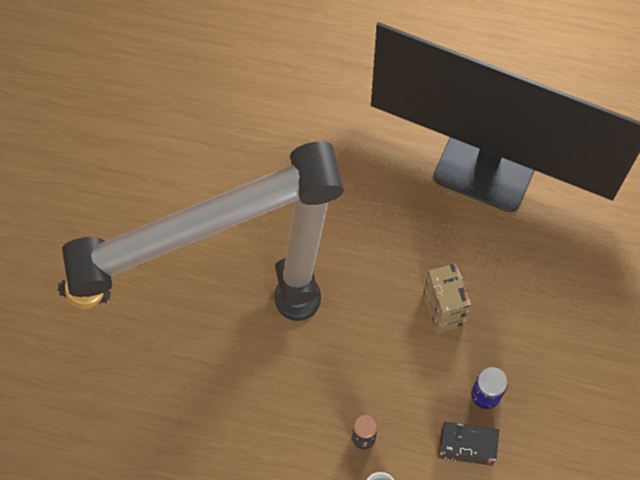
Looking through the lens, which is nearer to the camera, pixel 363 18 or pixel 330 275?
pixel 330 275

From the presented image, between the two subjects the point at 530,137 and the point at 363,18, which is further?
the point at 363,18

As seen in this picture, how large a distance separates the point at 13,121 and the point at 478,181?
1152mm

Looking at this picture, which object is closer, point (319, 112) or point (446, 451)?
point (446, 451)

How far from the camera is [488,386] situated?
8.848ft

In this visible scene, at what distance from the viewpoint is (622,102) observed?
3.08 metres

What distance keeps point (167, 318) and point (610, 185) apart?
106.0cm

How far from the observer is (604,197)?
2881mm

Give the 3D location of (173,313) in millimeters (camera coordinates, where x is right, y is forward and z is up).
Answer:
(-341, 2894, -171)

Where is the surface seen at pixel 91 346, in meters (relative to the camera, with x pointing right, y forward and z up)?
(-0.527, 2.866, -0.246)

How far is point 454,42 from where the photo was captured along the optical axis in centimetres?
314.6

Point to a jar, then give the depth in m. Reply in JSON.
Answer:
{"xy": [489, 388], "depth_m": 2.695}

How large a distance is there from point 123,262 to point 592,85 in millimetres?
1385

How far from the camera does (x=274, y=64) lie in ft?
10.26

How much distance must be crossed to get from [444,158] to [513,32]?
15.84 inches

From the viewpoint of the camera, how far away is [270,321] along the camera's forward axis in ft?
9.47

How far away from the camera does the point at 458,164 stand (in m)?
3.02

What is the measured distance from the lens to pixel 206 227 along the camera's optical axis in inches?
89.22
